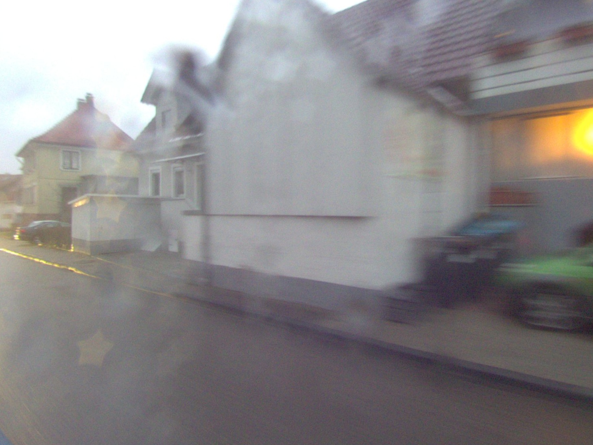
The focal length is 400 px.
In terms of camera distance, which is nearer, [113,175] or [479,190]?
[479,190]

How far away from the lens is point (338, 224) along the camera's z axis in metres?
6.10

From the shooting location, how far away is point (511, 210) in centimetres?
792

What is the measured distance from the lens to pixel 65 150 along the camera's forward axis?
32.7m

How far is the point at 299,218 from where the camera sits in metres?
6.64

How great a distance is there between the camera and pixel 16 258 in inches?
743

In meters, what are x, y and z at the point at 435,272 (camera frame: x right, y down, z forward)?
(2.16, 0.76, 6.26)

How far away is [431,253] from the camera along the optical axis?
21.8ft

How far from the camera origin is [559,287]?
4.99 metres

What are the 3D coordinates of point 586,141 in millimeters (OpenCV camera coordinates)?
(5449, -1479, 7551)

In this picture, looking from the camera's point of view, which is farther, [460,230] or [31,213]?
[31,213]

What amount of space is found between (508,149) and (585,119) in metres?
1.36

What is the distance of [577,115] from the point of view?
761 cm

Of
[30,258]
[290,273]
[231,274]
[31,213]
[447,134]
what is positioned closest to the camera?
[290,273]

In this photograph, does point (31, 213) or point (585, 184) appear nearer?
point (585, 184)

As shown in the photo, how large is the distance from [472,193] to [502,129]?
1.43 metres

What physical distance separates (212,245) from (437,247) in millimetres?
4556

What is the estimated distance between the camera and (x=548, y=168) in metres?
7.89

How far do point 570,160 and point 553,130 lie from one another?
0.68 m

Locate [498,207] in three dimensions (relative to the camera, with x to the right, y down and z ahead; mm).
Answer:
(3996, -290, 7957)

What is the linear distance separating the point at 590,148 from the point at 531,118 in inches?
46.5

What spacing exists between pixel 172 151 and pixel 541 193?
48.0ft

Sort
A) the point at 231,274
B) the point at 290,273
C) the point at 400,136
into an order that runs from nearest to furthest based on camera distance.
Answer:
the point at 400,136
the point at 290,273
the point at 231,274
